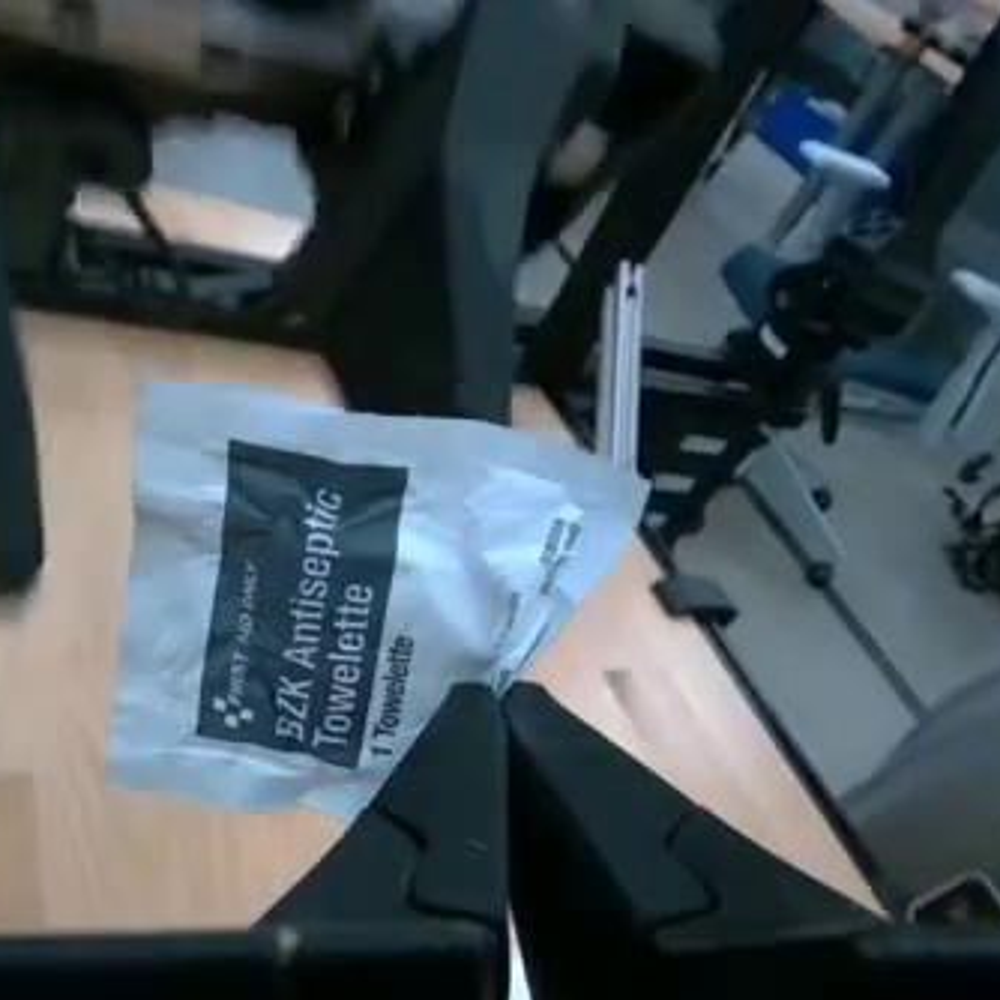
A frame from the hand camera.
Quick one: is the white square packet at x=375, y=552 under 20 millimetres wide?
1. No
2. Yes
1
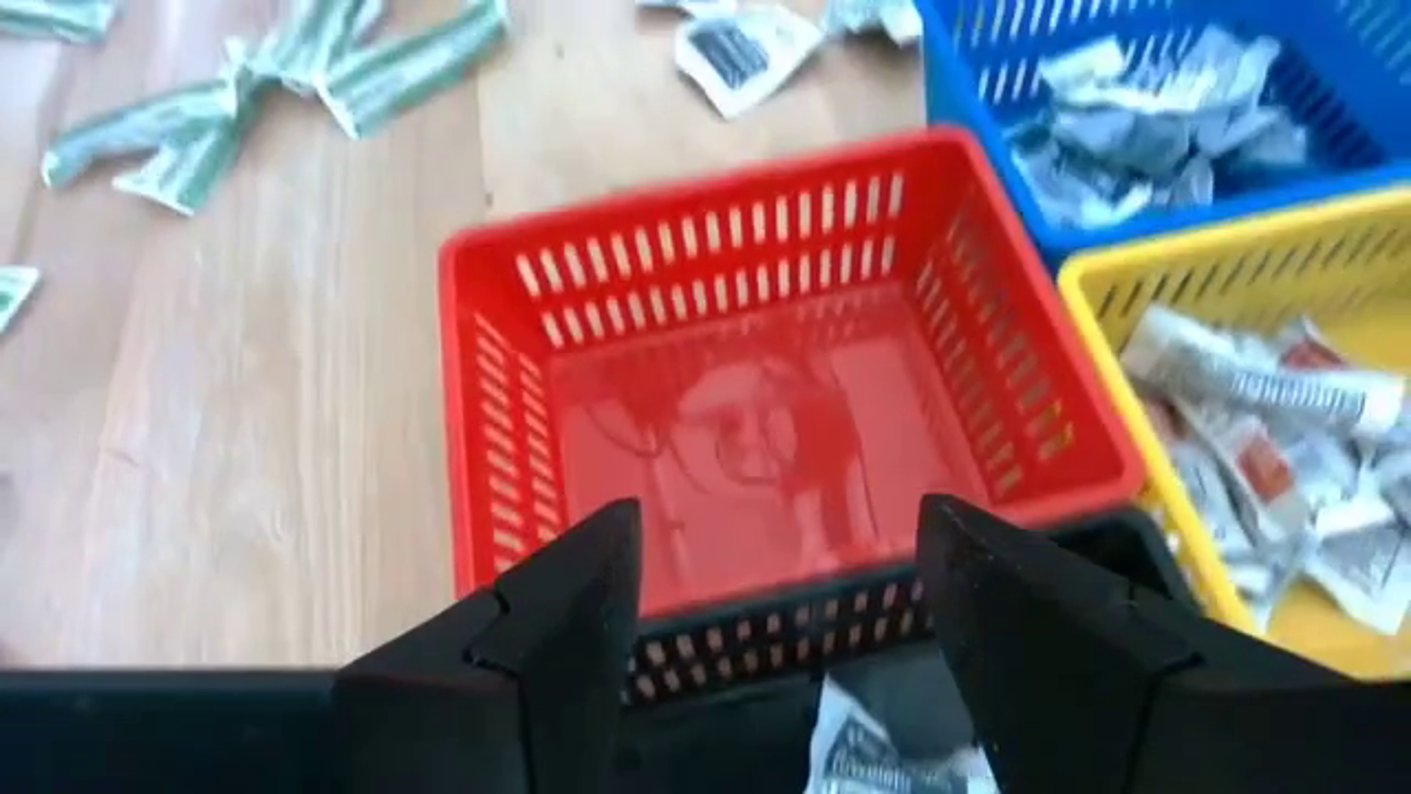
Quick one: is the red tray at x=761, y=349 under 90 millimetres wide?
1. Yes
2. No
2
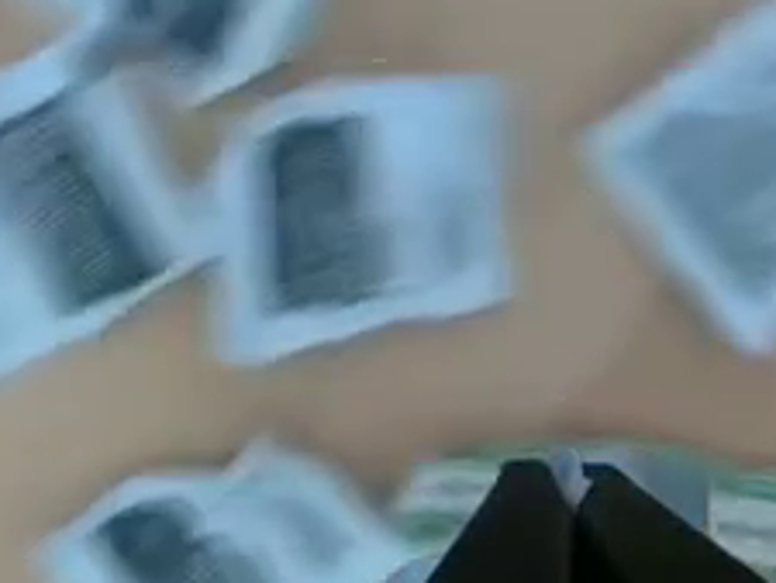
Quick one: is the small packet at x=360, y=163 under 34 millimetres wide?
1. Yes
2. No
2
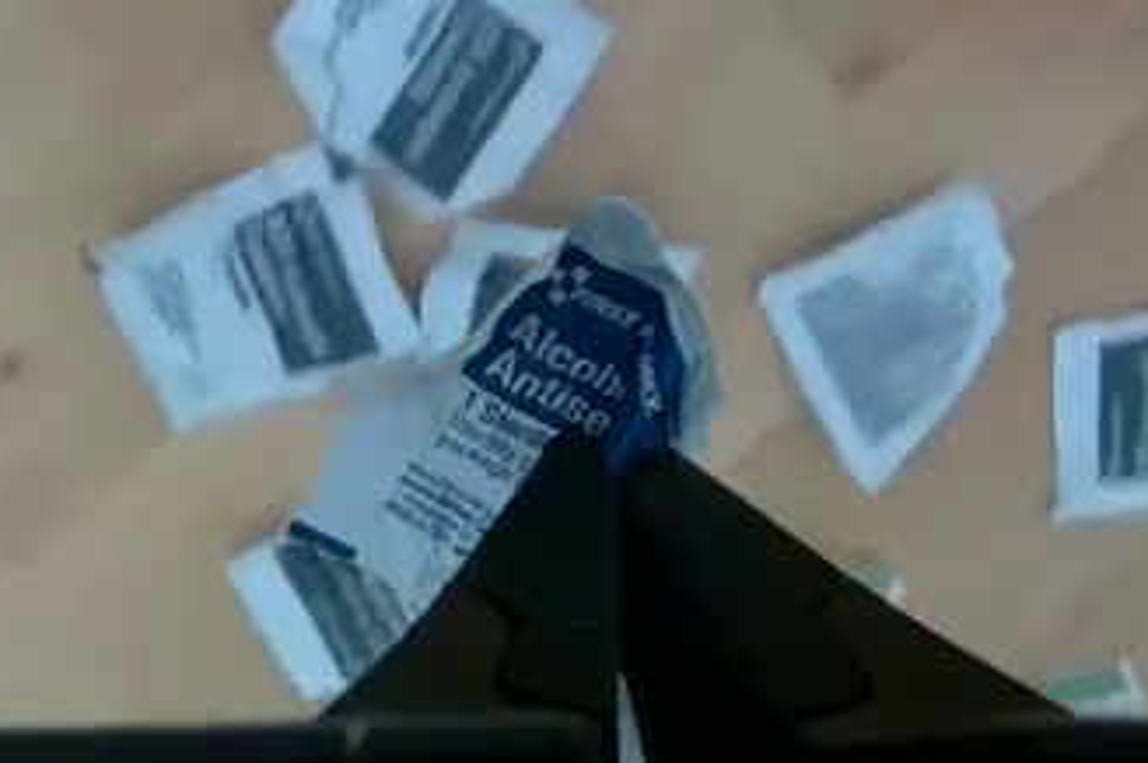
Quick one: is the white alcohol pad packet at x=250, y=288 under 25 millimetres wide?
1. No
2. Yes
1
